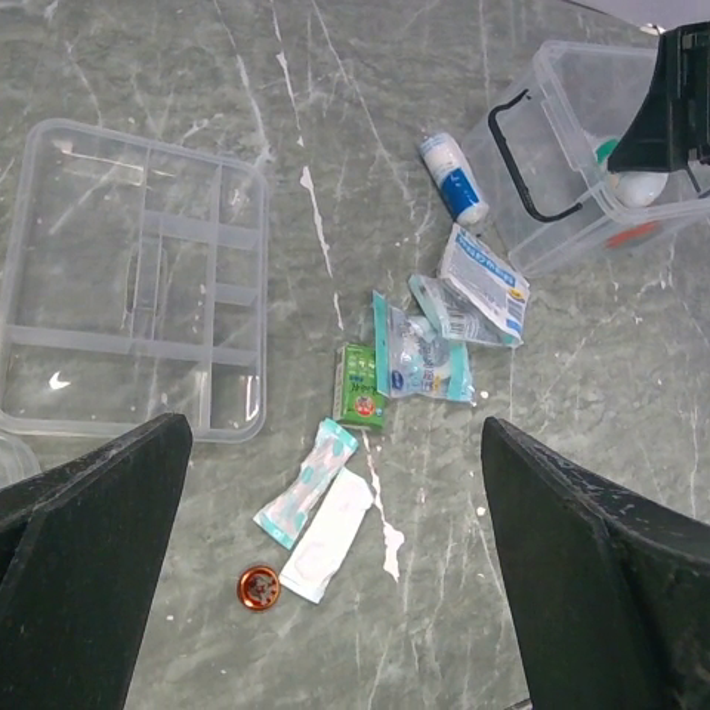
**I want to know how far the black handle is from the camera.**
47.1 cm

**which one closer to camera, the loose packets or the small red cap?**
The small red cap

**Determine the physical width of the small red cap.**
2.6 cm

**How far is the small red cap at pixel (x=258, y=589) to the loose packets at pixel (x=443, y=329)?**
22.3 cm

